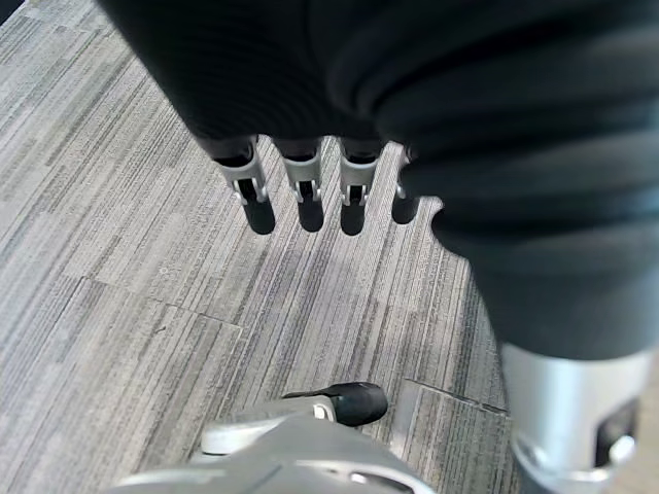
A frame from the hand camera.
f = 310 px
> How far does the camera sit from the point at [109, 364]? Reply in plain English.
Measured from the camera, the point at [109, 364] is 0.513 m away.
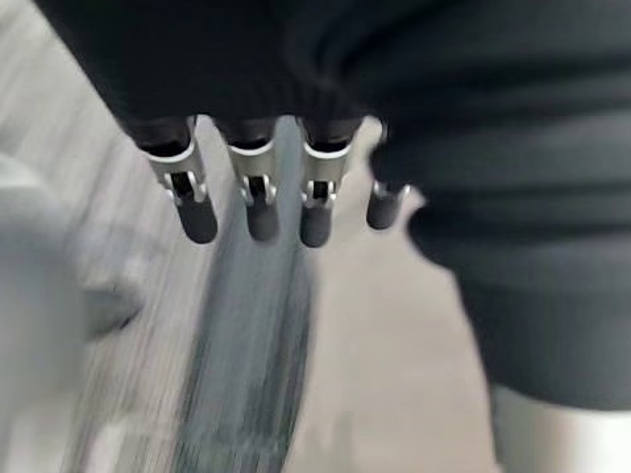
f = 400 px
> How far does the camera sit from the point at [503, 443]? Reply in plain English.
Measured from the camera, the point at [503, 443] is 0.083 m away.
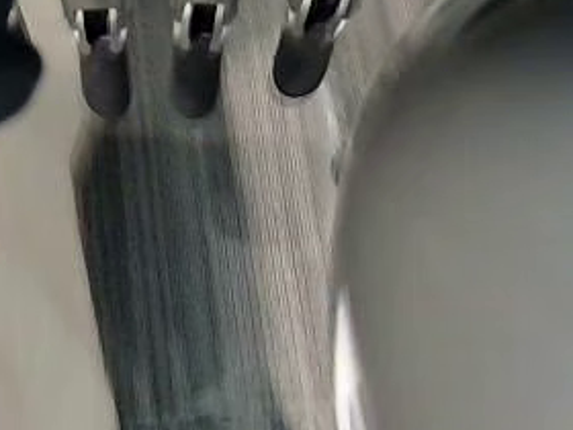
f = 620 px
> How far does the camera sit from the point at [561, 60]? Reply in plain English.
Measured from the camera, the point at [561, 60] is 0.129 m away.
